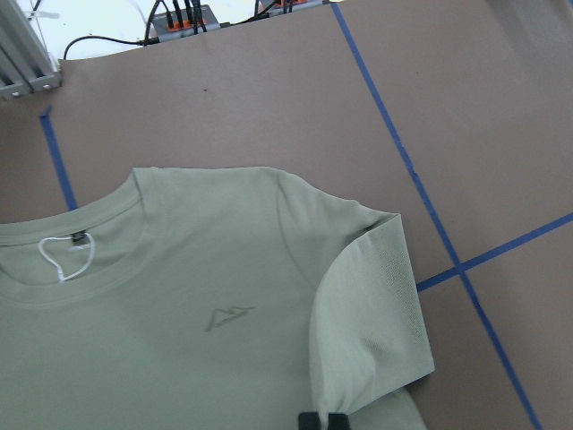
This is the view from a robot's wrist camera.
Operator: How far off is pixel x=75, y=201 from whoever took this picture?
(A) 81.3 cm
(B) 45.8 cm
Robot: (B)
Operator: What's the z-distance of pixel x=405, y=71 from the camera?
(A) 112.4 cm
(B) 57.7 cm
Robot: (B)
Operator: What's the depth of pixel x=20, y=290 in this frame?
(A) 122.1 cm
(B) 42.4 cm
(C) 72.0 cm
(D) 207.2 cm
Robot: (B)
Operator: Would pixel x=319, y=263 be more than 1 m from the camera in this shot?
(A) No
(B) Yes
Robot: (A)
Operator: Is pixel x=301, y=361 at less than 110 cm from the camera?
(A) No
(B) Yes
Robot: (B)
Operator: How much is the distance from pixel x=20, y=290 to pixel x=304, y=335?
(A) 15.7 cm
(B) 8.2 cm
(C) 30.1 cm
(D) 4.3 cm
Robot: (C)
